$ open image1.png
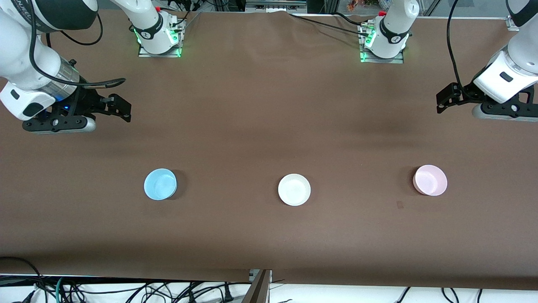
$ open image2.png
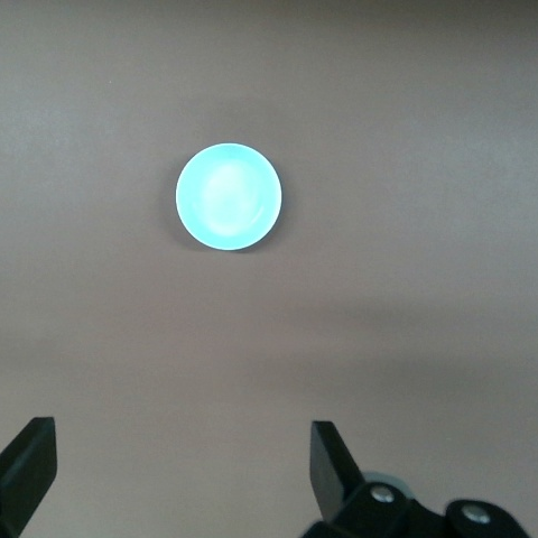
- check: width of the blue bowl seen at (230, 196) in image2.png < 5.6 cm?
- no
